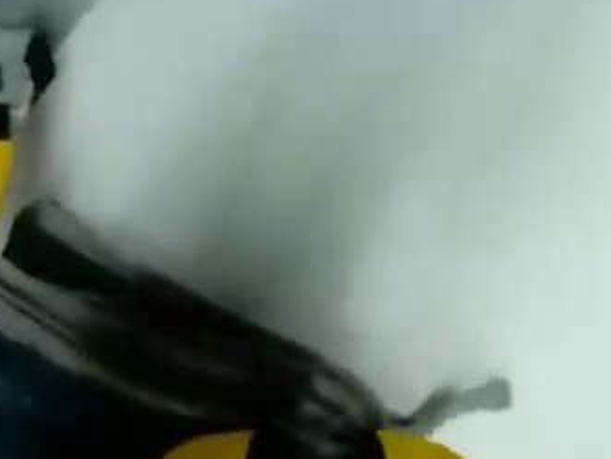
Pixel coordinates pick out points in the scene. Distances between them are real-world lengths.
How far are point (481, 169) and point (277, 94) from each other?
0.092 meters

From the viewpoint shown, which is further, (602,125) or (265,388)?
(602,125)

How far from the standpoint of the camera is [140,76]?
167mm

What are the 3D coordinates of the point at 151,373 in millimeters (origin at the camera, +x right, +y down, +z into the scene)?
(-52, 48, 118)

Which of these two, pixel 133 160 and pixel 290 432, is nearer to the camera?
pixel 290 432

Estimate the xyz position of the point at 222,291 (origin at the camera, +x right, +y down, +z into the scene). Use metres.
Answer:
(-0.032, 0.023, 0.146)

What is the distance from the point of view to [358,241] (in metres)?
0.147

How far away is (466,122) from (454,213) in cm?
4.3

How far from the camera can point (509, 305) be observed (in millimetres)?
140

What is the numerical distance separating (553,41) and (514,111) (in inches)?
2.47

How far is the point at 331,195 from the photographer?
151 mm

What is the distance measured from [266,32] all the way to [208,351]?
14.3 centimetres

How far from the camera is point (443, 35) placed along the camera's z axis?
0.164 m

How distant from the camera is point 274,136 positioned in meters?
0.157

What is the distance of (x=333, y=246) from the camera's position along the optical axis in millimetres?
147

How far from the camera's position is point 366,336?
0.140 meters

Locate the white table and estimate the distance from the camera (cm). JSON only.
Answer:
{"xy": [465, 129], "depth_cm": 15.4}

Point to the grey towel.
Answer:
(61, 404)

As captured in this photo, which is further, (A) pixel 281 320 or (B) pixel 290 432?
(A) pixel 281 320
